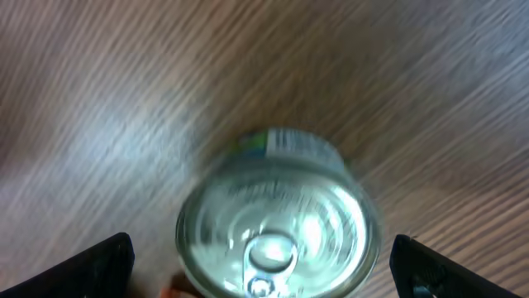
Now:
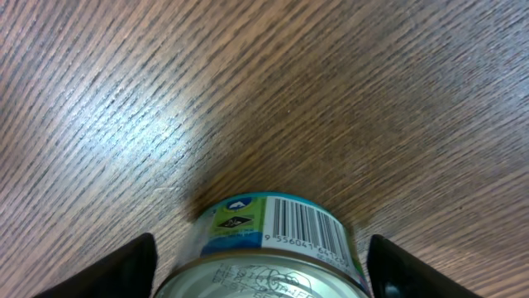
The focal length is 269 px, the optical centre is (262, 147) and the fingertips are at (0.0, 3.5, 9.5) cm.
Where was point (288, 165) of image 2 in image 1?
[283, 103]
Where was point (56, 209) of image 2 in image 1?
[86, 172]
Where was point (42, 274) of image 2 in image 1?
[75, 237]
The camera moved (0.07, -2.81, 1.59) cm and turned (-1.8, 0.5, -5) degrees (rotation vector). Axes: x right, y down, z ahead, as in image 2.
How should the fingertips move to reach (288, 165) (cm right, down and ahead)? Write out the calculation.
Match in image 1: (283, 103)
Lens distortion: small
With the camera's turn undone = (283, 103) rotated by (1.8, -0.5, 5) degrees = (285, 96)
Shift in y = 96 - 165 = -69 px
Pixels from centre = 96 - 147 = -51 px
Depth = (focal length × move down - pixels from centre × move ahead) / shift = (269 × (-2.81) - (-51) × 1.59) / (-69) = (-755.89 - (-81.09)) / (-69) = -674.8 / (-69) = 9.8 cm
Right of the camera = (x - centre x) × depth / focal length = (288 - 262) × 9.8 / 269 = 0.9 cm
Down from the camera = (y - centre y) × depth / focal length = (165 - 147) × 9.8 / 269 = 0.7 cm
From the fingertips = (right, down, depth) - fingertips = (0.9, 0.7, 9.8) - (0.0, 3.5, 9.5) = (0.9, -2.8, 0.3) cm
If I closed now, would that point be between the fingertips? no
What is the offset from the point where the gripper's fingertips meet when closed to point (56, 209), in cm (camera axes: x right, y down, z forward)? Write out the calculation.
Match in image 1: (86, 172)
Lens distortion: small
With the camera's turn undone = (86, 172) rotated by (1.8, -0.5, 5) degrees = (82, 148)
Shift in y = 148 - 209 = -61 px
Pixels from centre = 148 - 147 = 1 px
Depth = (focal length × move down - pixels from centre × move ahead) / shift = (269 × (-2.81) - 1 × 1.59) / (-61) = (-755.89 - 1.59) / (-61) = -757.48 / (-61) = 12.4 cm
Right of the camera = (x - centre x) × depth / focal length = (56 - 262) × 12.4 / 269 = -9.5 cm
Down from the camera = (y - centre y) × depth / focal length = (209 - 147) × 12.4 / 269 = 2.9 cm
From the fingertips = (right, down, depth) - fingertips = (-9.5, 2.9, 12.4) - (0.0, 3.5, 9.5) = (-9.5, -0.6, 2.9) cm
If I closed now, would that point be between the fingertips? no
